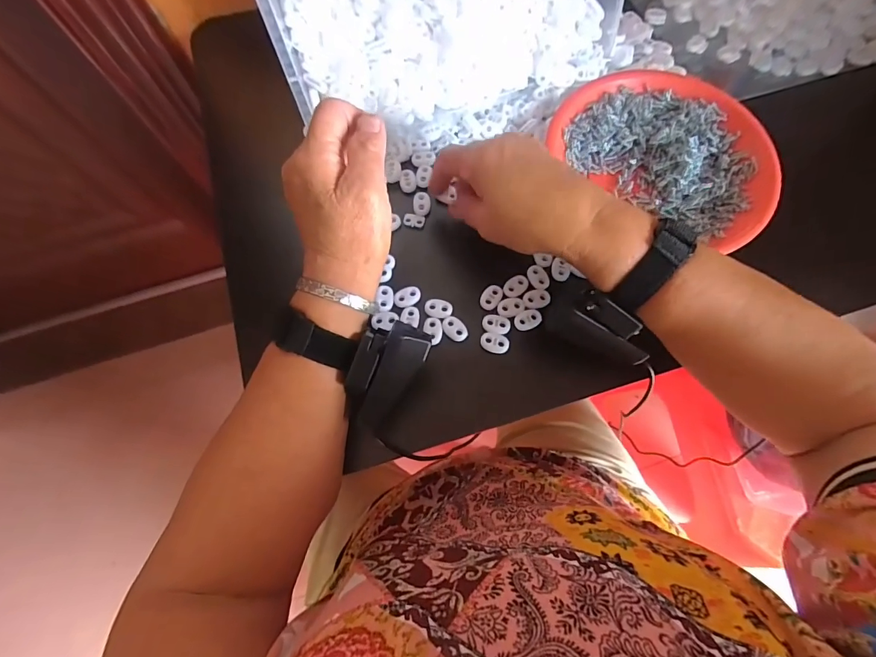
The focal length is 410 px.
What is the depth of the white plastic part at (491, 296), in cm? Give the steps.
Endpoints: (498, 286), (483, 309)
Actual span ≈ 2.3 cm
Apparent span = sqrt((498 - 483)^2 + (309 - 286)^2) = 27 px
Depth = focal length * actual span / apparent span = 410 * 2.3 / 27 = 34.9 cm
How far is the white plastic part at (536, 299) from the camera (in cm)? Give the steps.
Endpoints: (521, 299), (550, 299)
Actual span ≈ 2.4 cm
Apparent span = 550 - 521 = 29 px
Depth = focal length * actual span / apparent span = 410 * 2.4 / 29 = 33.9 cm
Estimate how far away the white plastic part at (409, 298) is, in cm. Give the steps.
Endpoints: (394, 297), (420, 297)
Actual span ≈ 2.2 cm
Apparent span = 420 - 394 = 26 px
Depth = focal length * actual span / apparent span = 410 * 2.2 / 26 = 34.7 cm
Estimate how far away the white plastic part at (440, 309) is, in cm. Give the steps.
Endpoints: (424, 305), (452, 311)
Actual span ≈ 2.4 cm
Apparent span = sqrt((452 - 424)^2 + (311 - 305)^2) = 29 px
Depth = focal length * actual span / apparent span = 410 * 2.4 / 29 = 33.9 cm
